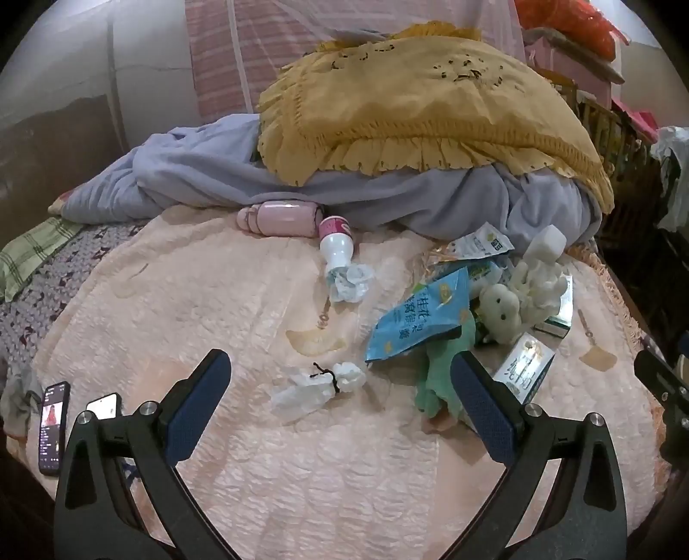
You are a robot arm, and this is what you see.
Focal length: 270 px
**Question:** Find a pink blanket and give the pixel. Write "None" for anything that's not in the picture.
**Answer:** column 241, row 470

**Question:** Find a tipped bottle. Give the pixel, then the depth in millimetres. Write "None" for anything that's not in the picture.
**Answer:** column 336, row 246, 363mm

